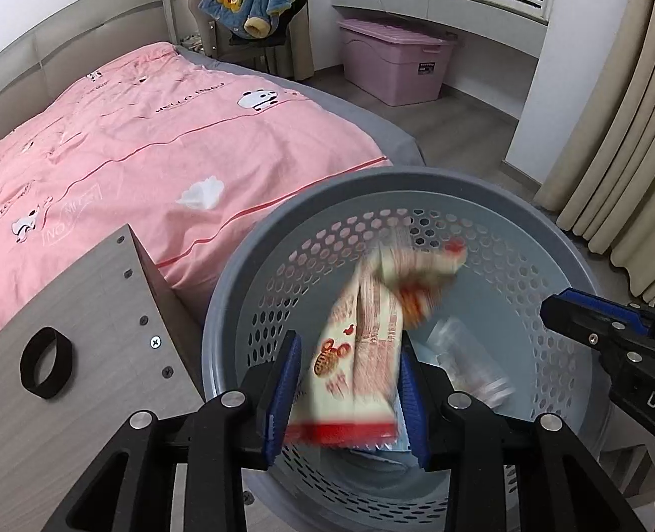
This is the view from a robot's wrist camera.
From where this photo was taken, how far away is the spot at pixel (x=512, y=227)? 215 millimeters
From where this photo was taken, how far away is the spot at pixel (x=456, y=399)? 72 millimeters
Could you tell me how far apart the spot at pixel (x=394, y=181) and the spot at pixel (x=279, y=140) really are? 299 millimeters
